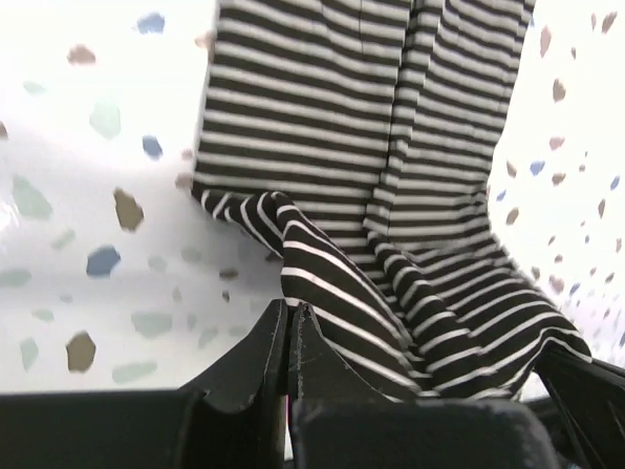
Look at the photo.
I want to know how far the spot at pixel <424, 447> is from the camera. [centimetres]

Around 3.1 centimetres.

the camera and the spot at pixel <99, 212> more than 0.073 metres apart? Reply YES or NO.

YES

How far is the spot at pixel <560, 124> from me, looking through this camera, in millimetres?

Looks like 314 millimetres.

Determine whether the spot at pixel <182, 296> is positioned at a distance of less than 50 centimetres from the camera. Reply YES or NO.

YES

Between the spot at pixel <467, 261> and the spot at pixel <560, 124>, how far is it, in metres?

Approximately 0.147 metres.

